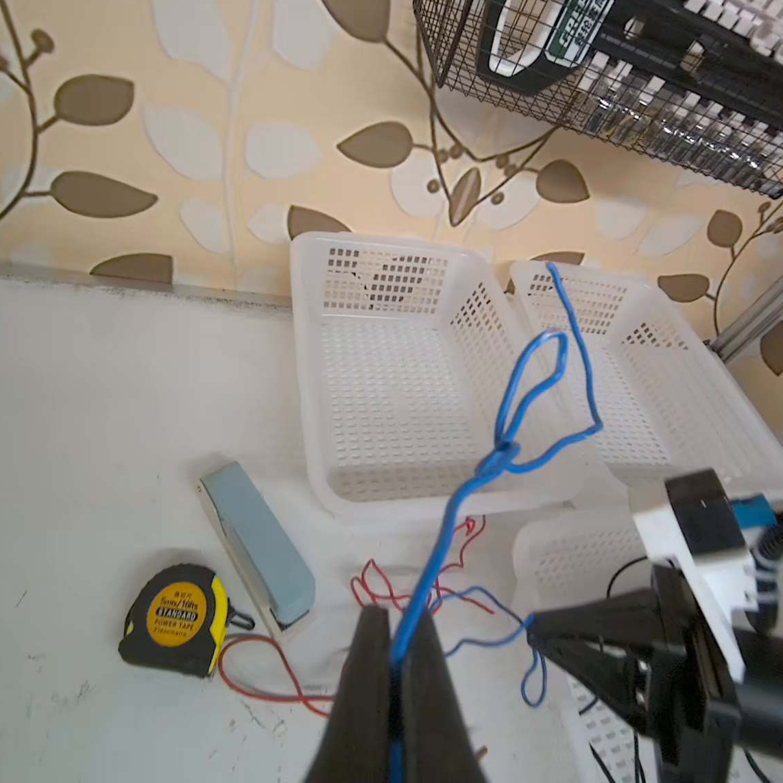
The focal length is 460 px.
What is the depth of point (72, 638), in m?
0.349
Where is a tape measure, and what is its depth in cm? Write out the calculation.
Location: (180, 616)
Edge pixels: (141, 590), (216, 659)
Apparent span = √((216 − 141)² + (659 − 590)²) = 102 px
Actual span ≈ 7.5 cm
Depth = focal length × actual span / apparent span = 460 × 7.5 / 102 = 33.8 cm
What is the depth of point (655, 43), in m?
0.337
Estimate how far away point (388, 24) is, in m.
0.439
